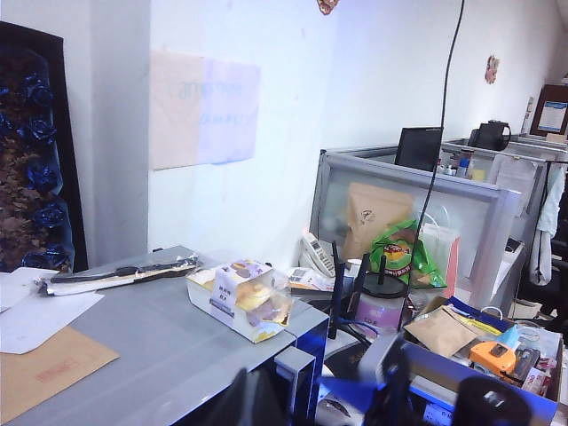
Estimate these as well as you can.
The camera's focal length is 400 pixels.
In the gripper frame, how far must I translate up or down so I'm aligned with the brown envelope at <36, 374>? The TCP, moving up or down in the gripper frame to center on the brown envelope at <36, 374>, needs to go 0.234 meters down.
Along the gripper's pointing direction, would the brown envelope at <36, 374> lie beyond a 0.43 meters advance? nope
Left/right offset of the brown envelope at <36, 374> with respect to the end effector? 0.230 meters left to line up with the brown envelope at <36, 374>.
